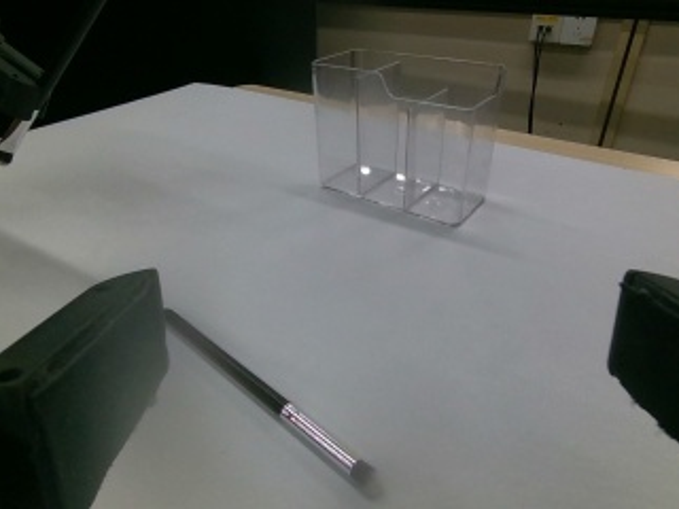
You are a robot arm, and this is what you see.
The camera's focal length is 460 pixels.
> Could a parallel gripper set to 30 cm close around the organizer seen at (406, 107)? Yes or no?
yes
> how far away is the organizer seen at (406, 107) from the camera in this shot
Tell me briefly.
Roughly 30.4 cm from the viewpoint.
> Estimate the real-world distance between the pen seen at (317, 437) and the organizer seen at (406, 107). Tell me briefly.
~21.3 cm
